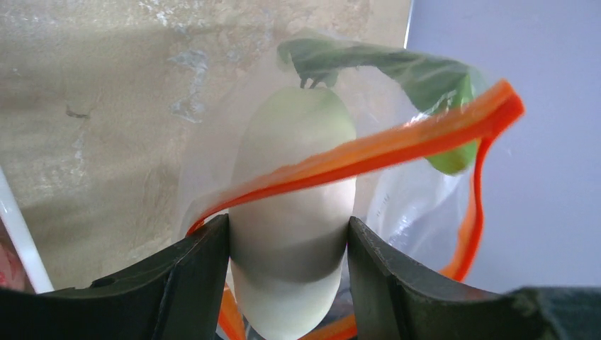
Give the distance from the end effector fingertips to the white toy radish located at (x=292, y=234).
2.7 cm.
